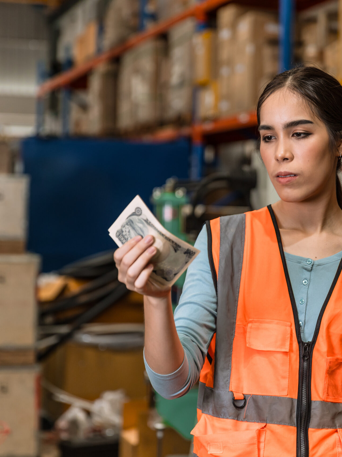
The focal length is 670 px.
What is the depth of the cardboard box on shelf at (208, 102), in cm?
619.1
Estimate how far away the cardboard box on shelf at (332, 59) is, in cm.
473.4
